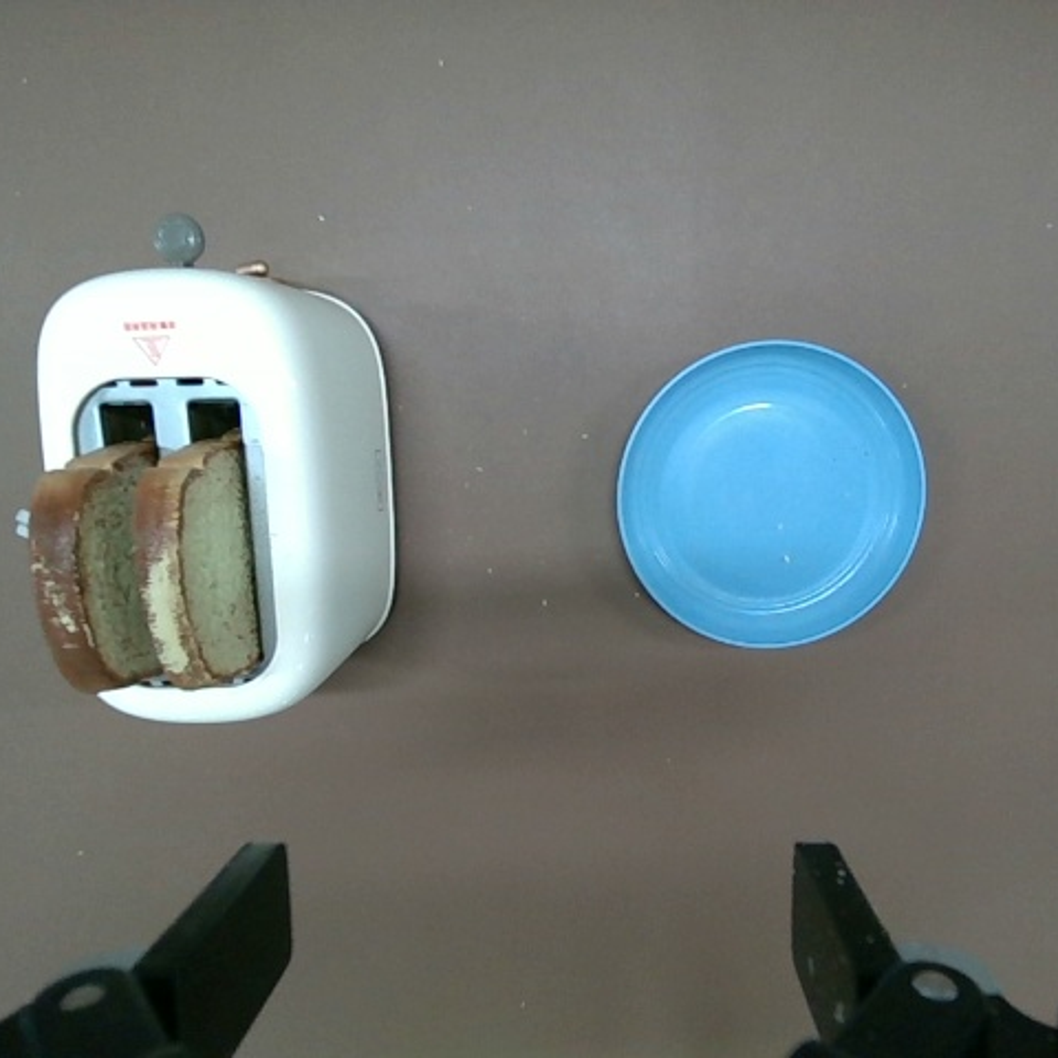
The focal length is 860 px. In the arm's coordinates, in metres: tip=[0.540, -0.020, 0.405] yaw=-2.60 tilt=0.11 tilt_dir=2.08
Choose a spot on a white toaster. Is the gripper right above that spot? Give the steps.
White toaster: at (173, 353)
Where the gripper would land: (585, 509)
Error right in the picture ≈ -0.187 m
Error up in the picture ≈ 0.103 m
Picture right, in the arm's axes = (cos(yaw), sin(yaw)) = (cos(-2.60), sin(-2.60)) = (-0.857, -0.516)
Picture up, in the arm's axes = (-sin(yaw), cos(yaw)) = (0.516, -0.857)
Move = error right · picture right + error up · picture up = -0.187 · (-0.857, -0.516) + 0.103 · (0.516, -0.857) = (0.213, 0.008) m
Goal = tip + move = (0.540, -0.020) + (0.213, 0.008) = (0.753, -0.012) m
Distance to move = √(0.213² + 0.008²) = 0.213 m
Lined up (within 0.02 m)? 0.213 ≥ 0.02, so no
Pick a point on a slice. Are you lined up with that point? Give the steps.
Slice: at (84, 501)
Where the gripper would land: (585, 509)
Error right in the picture ≈ -0.203 m
Error up in the picture ≈ 0.043 m
Picture right, in the arm's axes = (cos(yaw), sin(yaw)) = (cos(-2.60), sin(-2.60)) = (-0.857, -0.516)
Picture up, in the arm's axes = (-sin(yaw), cos(yaw)) = (0.516, -0.857)
Move = error right · picture right + error up · picture up = -0.203 · (-0.857, -0.516) + 0.043 · (0.516, -0.857) = (0.196, 0.068) m
Goal = tip + move = (0.540, -0.020) + (0.196, 0.068) = (0.736, 0.048) m
Distance to move = √(0.196² + 0.068²) = 0.207 m
Lined up (within 0.02 m)? 0.207 ≥ 0.02, so no
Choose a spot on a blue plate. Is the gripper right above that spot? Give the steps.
Blue plate: at (770, 501)
Where the gripper would land: (585, 509)
Error right in the picture ≈ 0.121 m
Error up in the picture ≈ 0.004 m
Picture right, in the arm's axes = (cos(yaw), sin(yaw)) = (cos(-2.60), sin(-2.60)) = (-0.857, -0.516)
Picture up, in the arm's axes = (-sin(yaw), cos(yaw)) = (0.516, -0.857)
Move = error right · picture right + error up · picture up = 0.121 · (-0.857, -0.516) + 0.004 · (0.516, -0.857) = (-0.102, -0.066) m
Goal = tip + move = (0.540, -0.020) + (-0.102, -0.066) = (0.438, -0.086) m
Distance to move = √((-0.102)² + (-0.066)²) = 0.121 m
Lined up (within 0.02 m)? 0.121 ≥ 0.02, so no
